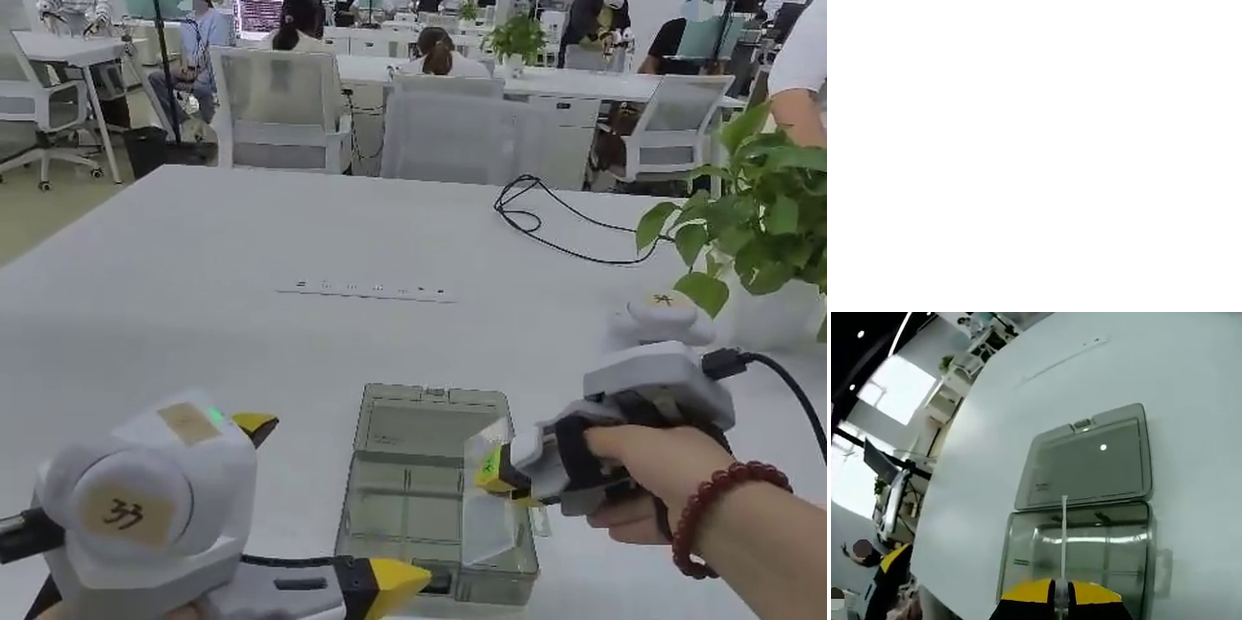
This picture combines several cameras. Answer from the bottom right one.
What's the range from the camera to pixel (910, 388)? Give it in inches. ~164.6 inches
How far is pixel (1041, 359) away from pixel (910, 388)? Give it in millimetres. ~5189 millimetres
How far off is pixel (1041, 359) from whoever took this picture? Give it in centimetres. ~53.1 centimetres
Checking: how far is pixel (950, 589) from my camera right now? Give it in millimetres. ~349 millimetres
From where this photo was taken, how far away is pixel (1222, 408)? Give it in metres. ~0.153 metres
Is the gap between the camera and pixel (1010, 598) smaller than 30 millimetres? no
